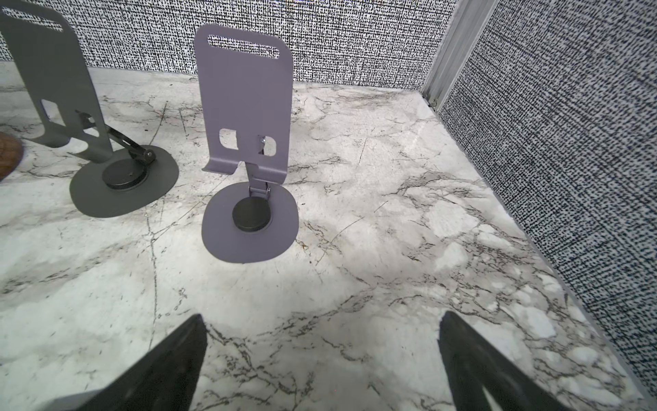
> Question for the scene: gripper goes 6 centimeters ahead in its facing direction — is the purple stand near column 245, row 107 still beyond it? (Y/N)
Y
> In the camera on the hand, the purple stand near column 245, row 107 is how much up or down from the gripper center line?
up by 6.9 centimeters
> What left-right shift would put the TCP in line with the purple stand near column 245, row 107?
left by 4.4 centimeters
